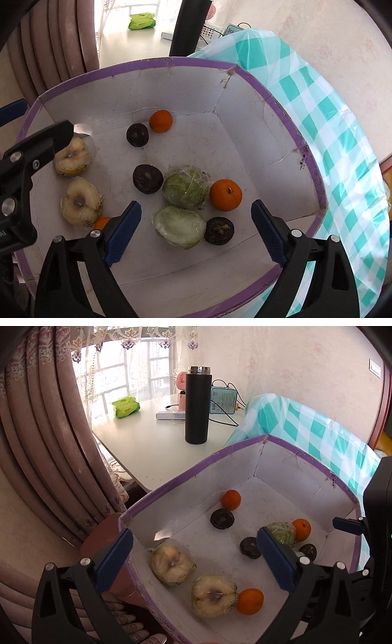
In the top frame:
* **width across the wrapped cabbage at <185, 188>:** 0.057 meters
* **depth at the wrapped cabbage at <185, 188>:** 0.177 meters
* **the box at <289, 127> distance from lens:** 0.169 meters
